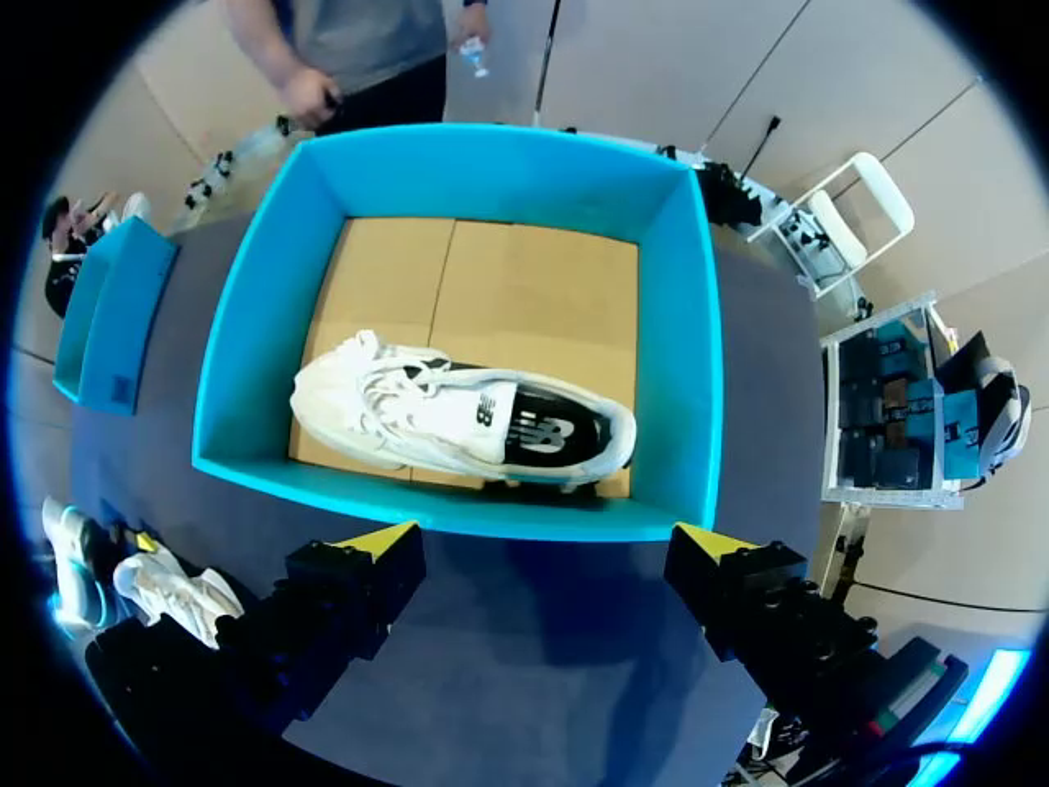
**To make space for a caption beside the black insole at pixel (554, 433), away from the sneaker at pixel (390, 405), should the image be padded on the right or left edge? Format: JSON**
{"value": "right"}

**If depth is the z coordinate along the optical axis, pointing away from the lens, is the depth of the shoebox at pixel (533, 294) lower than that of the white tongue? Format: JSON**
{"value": "no"}

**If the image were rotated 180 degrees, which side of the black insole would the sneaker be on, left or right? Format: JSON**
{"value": "right"}

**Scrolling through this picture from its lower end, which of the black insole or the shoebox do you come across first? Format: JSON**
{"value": "the black insole"}

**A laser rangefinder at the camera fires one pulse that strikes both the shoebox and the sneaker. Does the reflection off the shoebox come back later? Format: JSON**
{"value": "yes"}

